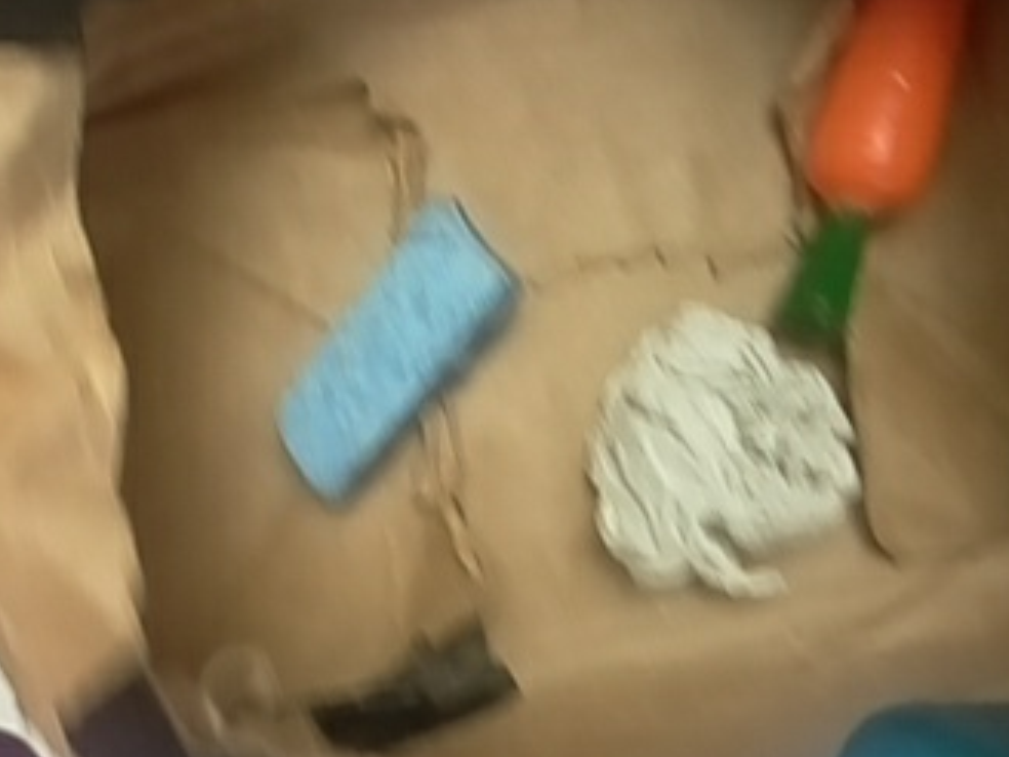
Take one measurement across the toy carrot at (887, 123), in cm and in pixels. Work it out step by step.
True size ≈ 2.9 cm
Endpoints: (817, 103), (941, 139)
Apparent size = √((941 - 817)² + (139 - 103)²) = 129 px
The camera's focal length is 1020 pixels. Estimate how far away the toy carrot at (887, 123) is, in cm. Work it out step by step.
Depth = focal length × true size / apparent size = 1020 × 2.9 / 129 = 22.9 cm
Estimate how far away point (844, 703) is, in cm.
22.9
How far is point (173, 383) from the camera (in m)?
0.25
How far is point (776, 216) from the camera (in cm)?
25.3
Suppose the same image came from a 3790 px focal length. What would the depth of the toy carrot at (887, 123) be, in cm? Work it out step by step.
Depth = focal length × true size / apparent size = 3790 × 2.9 / 129 = 85.2 cm
